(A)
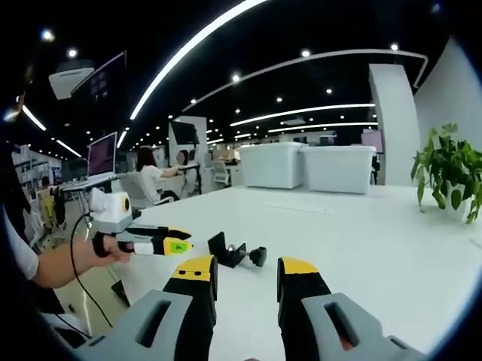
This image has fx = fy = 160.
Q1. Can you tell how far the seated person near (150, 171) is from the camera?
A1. Around 154.0 cm

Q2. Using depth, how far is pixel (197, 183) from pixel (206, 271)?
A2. Around 255.7 cm

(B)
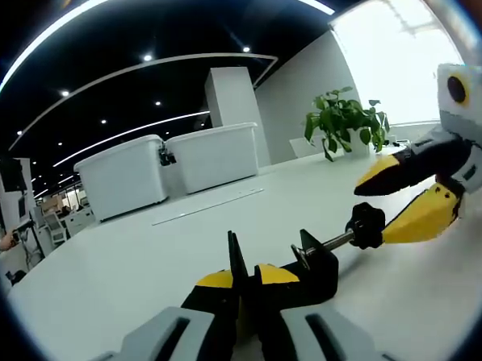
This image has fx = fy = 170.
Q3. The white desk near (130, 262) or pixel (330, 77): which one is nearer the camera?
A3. The white desk near (130, 262)

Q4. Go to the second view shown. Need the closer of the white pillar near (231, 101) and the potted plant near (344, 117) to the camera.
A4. The potted plant

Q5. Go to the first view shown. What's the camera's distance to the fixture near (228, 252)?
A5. Around 28.0 cm

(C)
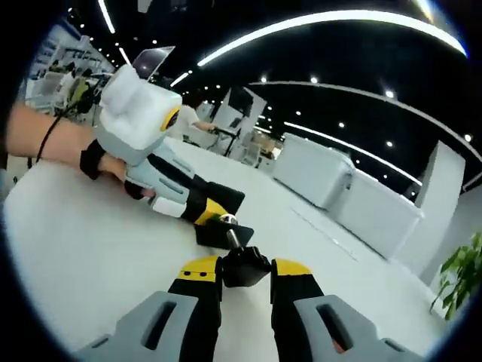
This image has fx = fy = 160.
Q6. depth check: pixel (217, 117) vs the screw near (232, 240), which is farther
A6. Pixel (217, 117)

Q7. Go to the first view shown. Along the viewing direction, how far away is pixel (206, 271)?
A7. Around 8.4 cm

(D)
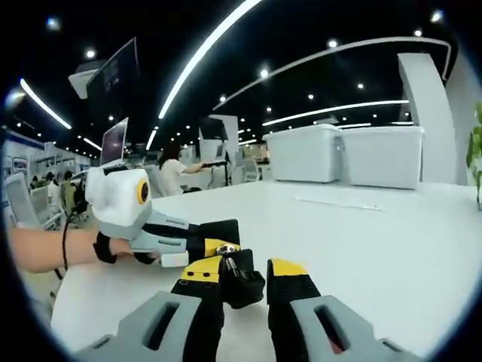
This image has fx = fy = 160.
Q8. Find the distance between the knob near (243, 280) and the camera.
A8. Around 9.5 cm

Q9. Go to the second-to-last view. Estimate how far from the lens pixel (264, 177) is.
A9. Around 80.2 cm

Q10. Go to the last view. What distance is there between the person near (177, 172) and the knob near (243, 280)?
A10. Around 169.9 cm

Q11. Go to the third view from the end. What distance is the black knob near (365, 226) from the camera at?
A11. Around 9.3 cm

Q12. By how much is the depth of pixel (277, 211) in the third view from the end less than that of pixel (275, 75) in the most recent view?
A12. 292.1 cm

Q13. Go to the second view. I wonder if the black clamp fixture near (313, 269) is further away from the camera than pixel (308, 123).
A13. No

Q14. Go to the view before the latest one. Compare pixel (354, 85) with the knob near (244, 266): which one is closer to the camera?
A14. The knob near (244, 266)

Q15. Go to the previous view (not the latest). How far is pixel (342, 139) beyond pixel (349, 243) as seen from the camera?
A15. Around 371.3 cm

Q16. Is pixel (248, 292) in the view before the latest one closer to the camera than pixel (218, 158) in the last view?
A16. Yes

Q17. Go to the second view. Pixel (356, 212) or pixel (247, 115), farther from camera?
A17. Pixel (247, 115)

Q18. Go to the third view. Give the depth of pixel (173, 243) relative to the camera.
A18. Around 12.4 cm

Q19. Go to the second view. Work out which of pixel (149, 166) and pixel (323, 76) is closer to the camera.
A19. Pixel (149, 166)

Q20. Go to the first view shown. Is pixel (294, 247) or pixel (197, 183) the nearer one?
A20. Pixel (294, 247)

